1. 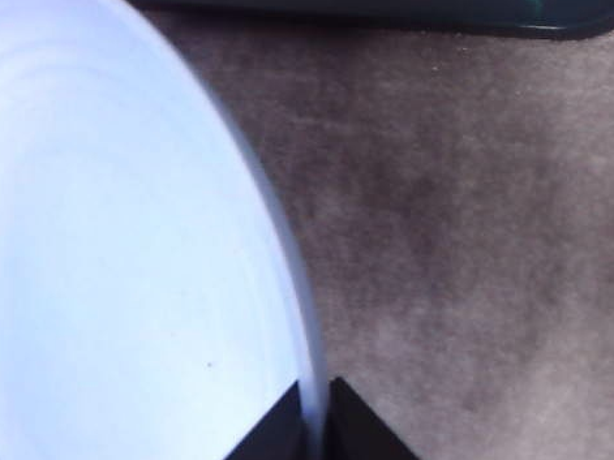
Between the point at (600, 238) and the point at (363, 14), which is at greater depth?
point at (363, 14)
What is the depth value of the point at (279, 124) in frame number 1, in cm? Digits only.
20.3
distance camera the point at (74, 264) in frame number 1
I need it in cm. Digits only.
17.2
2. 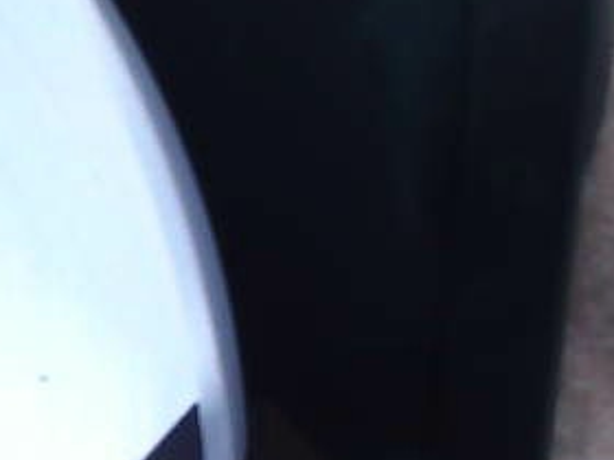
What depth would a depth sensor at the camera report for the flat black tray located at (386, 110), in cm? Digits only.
11.3
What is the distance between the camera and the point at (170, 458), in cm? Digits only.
10.4
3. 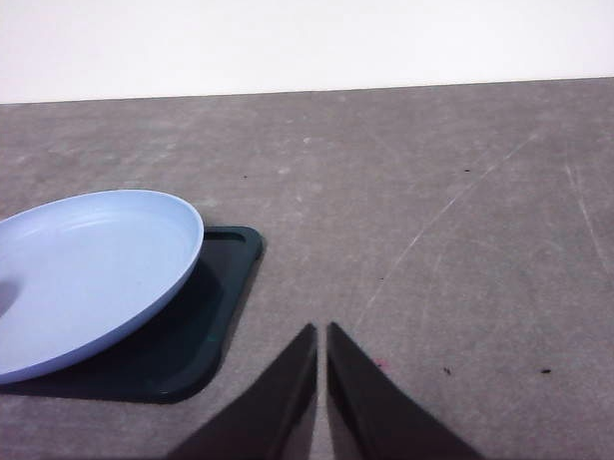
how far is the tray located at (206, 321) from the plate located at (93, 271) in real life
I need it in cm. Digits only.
10.8
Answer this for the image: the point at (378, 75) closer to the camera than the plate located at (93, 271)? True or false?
False
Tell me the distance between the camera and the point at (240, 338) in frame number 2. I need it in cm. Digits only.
13.0
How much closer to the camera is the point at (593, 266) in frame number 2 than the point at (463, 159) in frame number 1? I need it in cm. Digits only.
6.0
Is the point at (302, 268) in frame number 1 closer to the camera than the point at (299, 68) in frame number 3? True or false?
True
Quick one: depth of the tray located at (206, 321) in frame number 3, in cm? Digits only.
29.1
